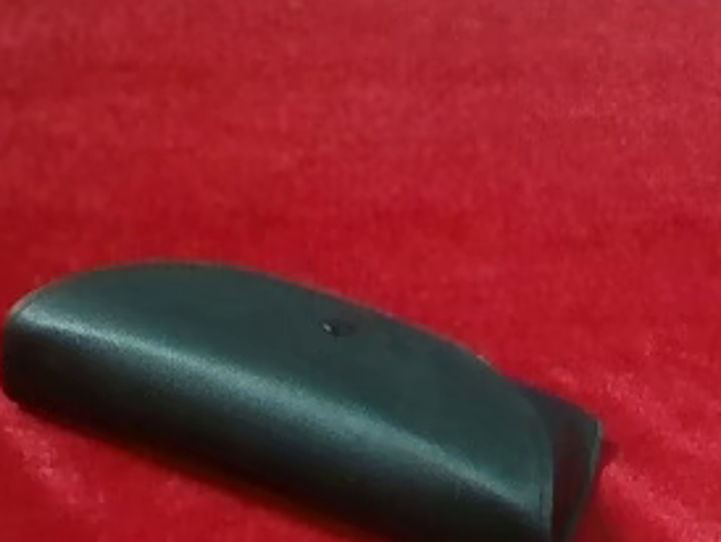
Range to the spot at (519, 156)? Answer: 584 millimeters
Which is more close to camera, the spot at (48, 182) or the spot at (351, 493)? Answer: the spot at (351, 493)
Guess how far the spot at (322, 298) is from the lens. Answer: 487 millimeters
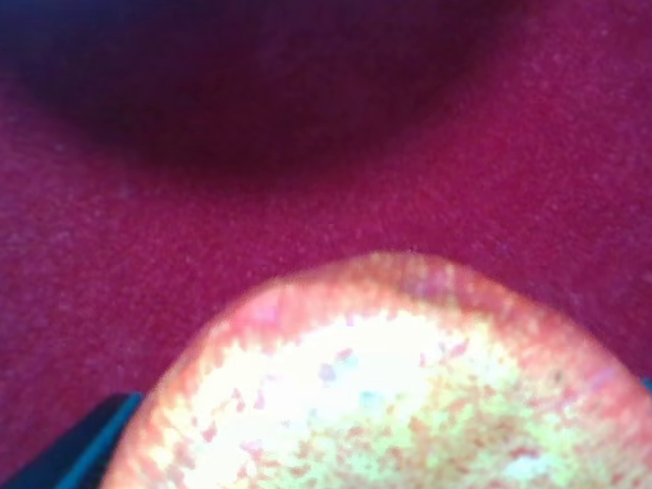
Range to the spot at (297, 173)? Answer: 184 millimeters
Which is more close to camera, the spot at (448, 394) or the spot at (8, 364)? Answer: the spot at (448, 394)
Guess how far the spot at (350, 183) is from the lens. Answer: 184 millimeters
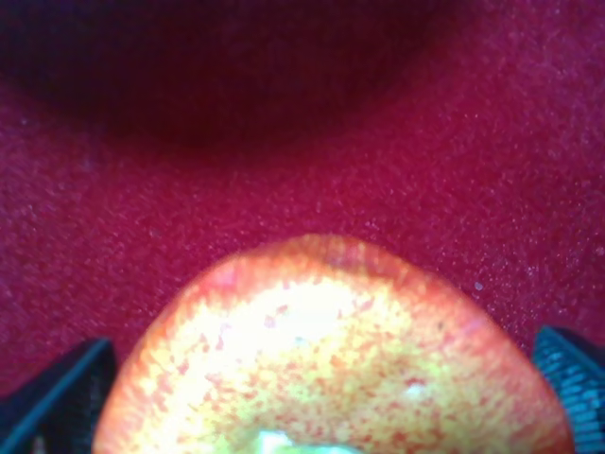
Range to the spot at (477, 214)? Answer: 142 millimeters
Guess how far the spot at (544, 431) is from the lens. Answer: 75 millimeters
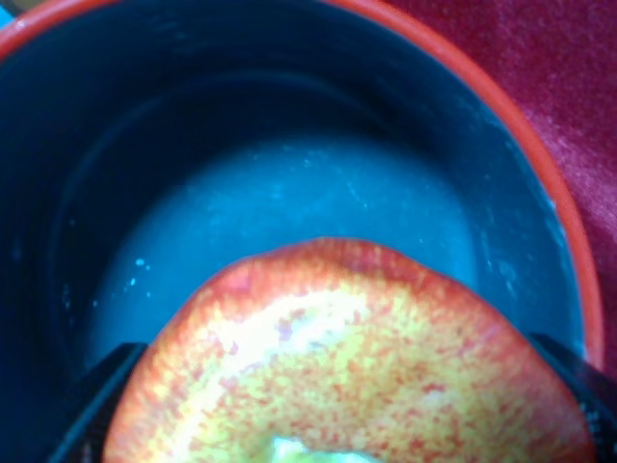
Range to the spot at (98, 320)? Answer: 182 millimeters
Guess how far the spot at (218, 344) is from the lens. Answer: 80 millimeters
